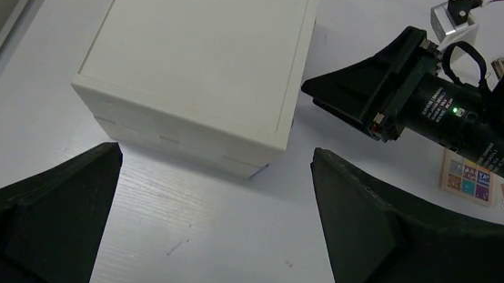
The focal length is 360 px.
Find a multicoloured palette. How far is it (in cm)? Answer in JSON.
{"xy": [466, 179], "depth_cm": 45.3}
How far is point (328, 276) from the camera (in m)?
0.40
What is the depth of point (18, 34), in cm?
45.1
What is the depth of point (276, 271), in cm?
39.2
